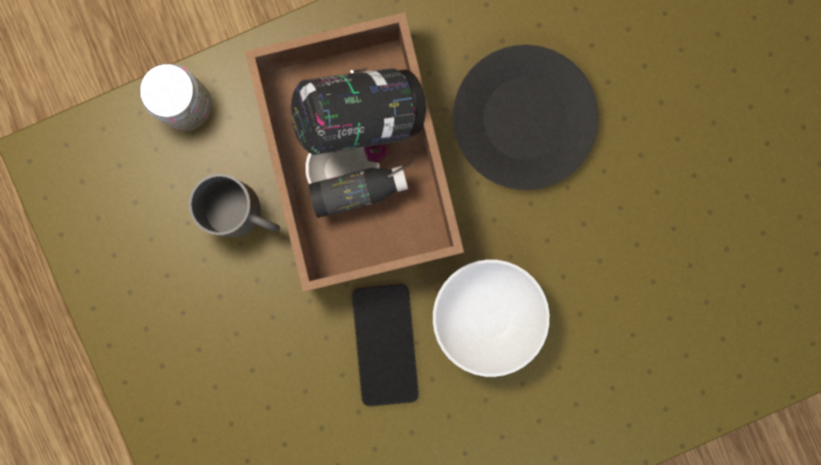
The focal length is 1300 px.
Could you estimate how far the mug at (227, 206) is from the camera? Report lengths in feet. Number only. Answer: 5.5
Estimate how far from the lens the plate at (525, 117) is. Report lengths in feet. Number only. Answer: 5.6
how far the mug at (227, 206) from the jar at (357, 109)
Report lengths in feet. Number only. Answer: 0.9
